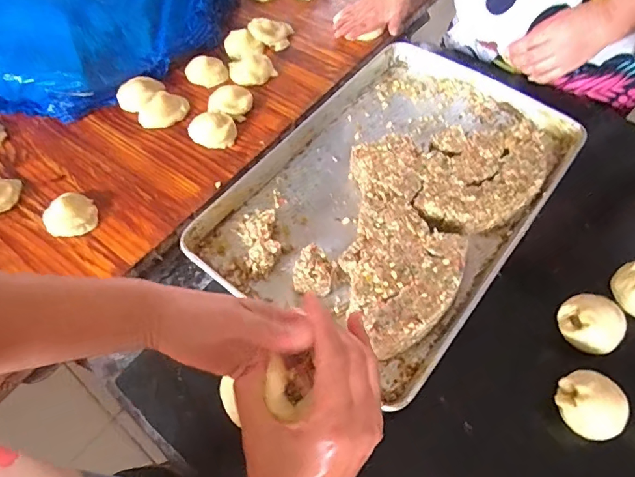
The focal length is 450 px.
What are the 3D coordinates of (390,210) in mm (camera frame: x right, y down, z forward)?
(112, -43, 683)

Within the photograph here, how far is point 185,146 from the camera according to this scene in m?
0.802

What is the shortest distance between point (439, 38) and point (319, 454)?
1.034 metres

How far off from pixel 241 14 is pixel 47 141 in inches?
18.82

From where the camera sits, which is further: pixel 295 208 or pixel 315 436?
pixel 295 208

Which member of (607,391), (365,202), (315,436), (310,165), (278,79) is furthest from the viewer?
(278,79)

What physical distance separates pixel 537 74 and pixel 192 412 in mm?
752

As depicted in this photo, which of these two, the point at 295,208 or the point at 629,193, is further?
the point at 629,193

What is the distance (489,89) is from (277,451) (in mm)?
798

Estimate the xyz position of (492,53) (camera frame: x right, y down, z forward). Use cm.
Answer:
(35.7, -37.8, 91.4)

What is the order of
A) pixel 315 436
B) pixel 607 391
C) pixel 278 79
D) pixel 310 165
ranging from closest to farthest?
pixel 315 436, pixel 607 391, pixel 310 165, pixel 278 79

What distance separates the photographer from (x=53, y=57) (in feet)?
2.885

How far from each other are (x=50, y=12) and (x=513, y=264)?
973 mm

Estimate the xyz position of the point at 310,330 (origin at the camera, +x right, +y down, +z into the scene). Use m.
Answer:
(-0.005, 0.059, 0.286)

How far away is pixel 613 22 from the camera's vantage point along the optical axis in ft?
2.187

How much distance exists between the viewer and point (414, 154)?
0.739 metres

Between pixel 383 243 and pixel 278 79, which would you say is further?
pixel 278 79

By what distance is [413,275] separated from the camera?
2.037 ft

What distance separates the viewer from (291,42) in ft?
3.067

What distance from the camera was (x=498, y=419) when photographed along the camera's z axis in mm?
598

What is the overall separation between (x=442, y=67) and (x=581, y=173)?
0.349 metres

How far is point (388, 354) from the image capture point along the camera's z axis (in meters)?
0.579

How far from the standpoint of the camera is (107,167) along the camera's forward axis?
784 mm
